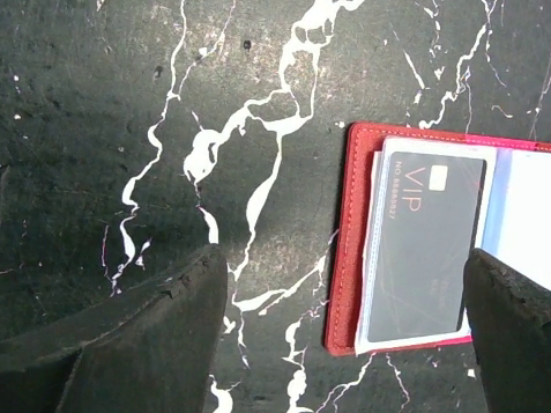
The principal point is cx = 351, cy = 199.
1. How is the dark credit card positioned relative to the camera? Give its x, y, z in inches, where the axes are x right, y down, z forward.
(1.4, 0.3, 8.8)
